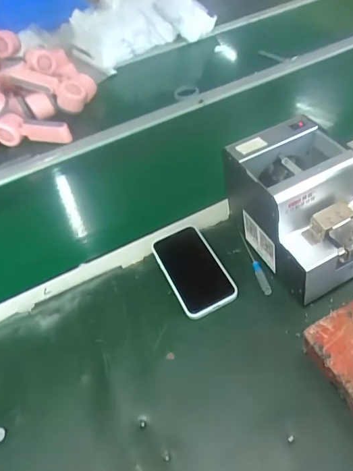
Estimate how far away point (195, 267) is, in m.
0.53
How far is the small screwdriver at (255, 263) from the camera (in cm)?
54.3
